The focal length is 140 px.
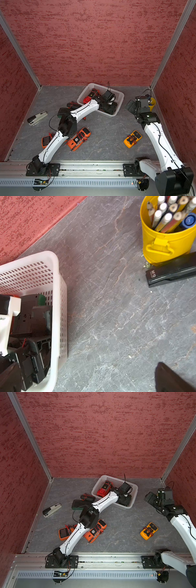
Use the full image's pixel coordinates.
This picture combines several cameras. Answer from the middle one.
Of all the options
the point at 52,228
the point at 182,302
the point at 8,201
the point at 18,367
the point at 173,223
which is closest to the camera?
the point at 18,367

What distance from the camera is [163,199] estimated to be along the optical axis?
15.3cm

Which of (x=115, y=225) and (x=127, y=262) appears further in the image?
(x=115, y=225)

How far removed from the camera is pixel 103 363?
11.88 inches

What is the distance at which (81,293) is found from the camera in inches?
14.23

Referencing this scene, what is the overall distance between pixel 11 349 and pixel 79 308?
0.583 feet

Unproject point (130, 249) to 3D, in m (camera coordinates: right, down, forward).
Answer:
(0.079, -0.102, 0.347)

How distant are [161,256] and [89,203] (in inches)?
11.54

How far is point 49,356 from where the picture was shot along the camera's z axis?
9.78 inches

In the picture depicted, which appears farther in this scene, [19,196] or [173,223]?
[19,196]

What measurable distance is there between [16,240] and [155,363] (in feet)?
1.747

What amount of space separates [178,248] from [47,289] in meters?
0.325

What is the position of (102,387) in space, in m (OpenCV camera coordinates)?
(0.008, 0.182, 0.290)

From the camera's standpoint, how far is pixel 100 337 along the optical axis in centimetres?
31.7

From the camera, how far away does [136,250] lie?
1.119ft

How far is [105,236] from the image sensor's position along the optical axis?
0.380 metres

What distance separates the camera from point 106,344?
30.9 centimetres
